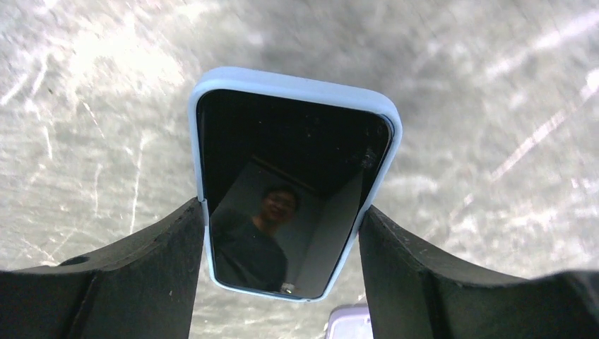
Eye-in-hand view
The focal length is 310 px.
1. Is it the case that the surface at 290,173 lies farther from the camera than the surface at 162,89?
no
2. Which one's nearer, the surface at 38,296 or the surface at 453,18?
surface at 38,296
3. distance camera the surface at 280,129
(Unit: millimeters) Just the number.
106
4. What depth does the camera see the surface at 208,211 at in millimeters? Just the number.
137
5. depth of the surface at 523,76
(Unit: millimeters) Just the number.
175
